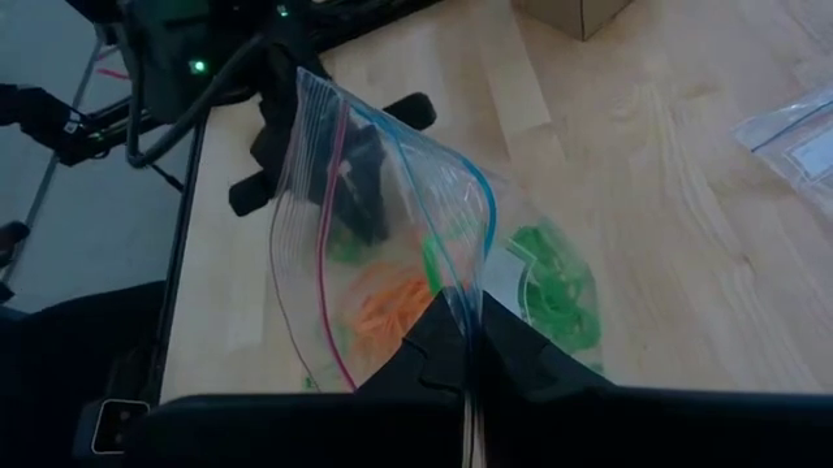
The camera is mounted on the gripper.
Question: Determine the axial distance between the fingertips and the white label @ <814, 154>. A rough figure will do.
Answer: around 0.19 metres

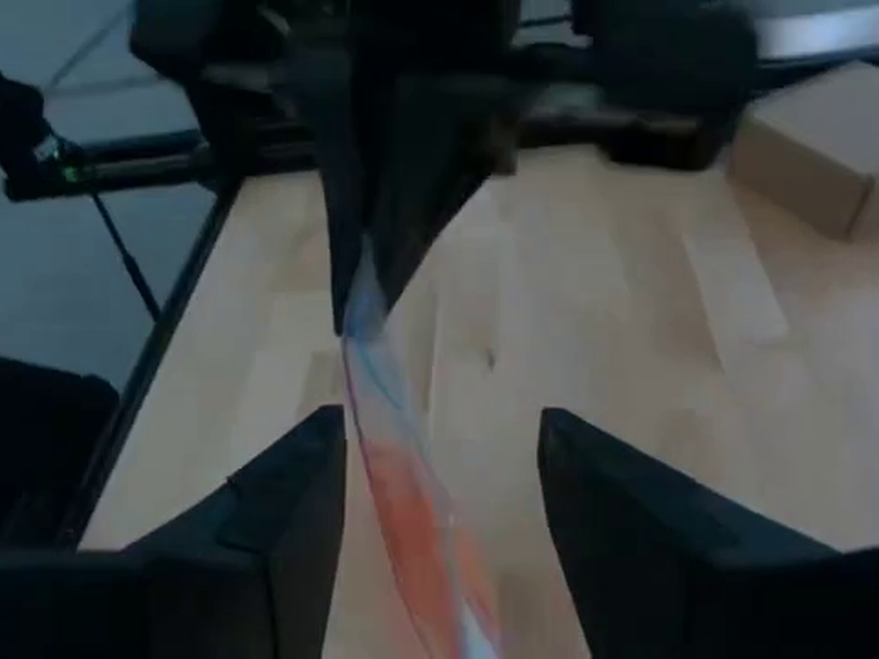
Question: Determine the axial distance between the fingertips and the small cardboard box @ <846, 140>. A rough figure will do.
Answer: around 0.30 metres

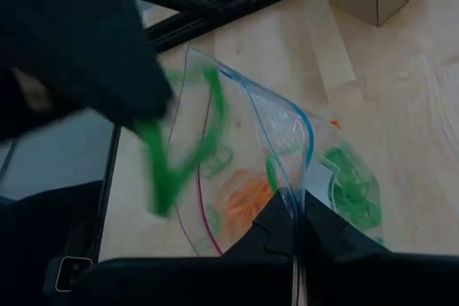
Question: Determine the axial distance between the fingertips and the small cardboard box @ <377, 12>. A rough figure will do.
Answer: around 0.32 metres

